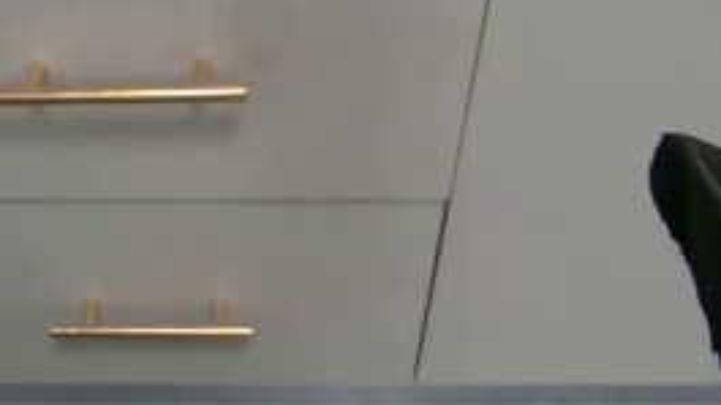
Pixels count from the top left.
[INFO] greater camera distance (the spot at pixel [569, 384], the spot at pixel [58, 53]): spot at pixel [569, 384]
[INFO] greater camera distance (the spot at pixel [118, 213], the spot at pixel [496, 395]): spot at pixel [496, 395]
[INFO] greater camera distance (the spot at pixel [646, 36], the spot at pixel [496, 330]): spot at pixel [496, 330]
[INFO] the spot at pixel [567, 107] distance from viewpoint (centimeters): 58
[INFO] line length the spot at pixel [646, 36] to the spot at pixel [118, 213] (centimeters): 36
